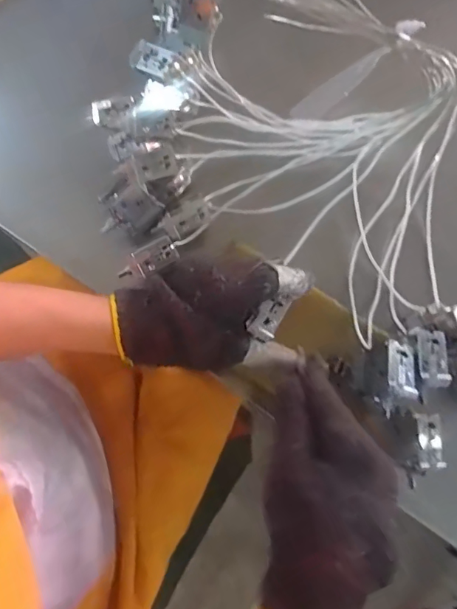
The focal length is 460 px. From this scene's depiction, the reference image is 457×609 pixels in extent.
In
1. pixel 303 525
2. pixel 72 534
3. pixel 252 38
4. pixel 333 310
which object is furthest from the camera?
pixel 252 38

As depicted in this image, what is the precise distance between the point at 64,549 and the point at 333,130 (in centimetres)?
41.4

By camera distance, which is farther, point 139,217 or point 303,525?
point 139,217

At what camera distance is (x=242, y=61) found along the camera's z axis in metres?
0.531

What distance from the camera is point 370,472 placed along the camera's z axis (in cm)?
28.8

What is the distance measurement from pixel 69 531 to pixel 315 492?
0.198 meters

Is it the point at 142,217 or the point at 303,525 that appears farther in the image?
the point at 142,217

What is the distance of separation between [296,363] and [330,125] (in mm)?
230

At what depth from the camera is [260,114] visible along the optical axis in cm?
44.3

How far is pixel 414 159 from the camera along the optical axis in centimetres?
43.2

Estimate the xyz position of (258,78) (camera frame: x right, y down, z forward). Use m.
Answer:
(0.037, -0.284, 0.543)

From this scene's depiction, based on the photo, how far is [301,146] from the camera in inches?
17.03

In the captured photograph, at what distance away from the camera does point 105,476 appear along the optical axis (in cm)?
42.3

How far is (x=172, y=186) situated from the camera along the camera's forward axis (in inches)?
15.91

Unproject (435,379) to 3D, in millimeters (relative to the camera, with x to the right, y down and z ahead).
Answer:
(150, 51, 370)

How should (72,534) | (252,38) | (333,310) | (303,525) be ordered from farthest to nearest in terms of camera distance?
(252,38), (333,310), (72,534), (303,525)

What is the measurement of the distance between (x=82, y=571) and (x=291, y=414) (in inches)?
8.06

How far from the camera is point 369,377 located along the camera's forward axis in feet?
1.247

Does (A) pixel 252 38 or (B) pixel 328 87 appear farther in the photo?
(A) pixel 252 38

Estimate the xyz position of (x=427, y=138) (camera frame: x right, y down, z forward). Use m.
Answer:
(0.184, -0.157, 0.429)

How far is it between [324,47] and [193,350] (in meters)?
0.396

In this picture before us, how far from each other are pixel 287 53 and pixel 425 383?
0.394 metres

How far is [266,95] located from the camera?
55.9cm
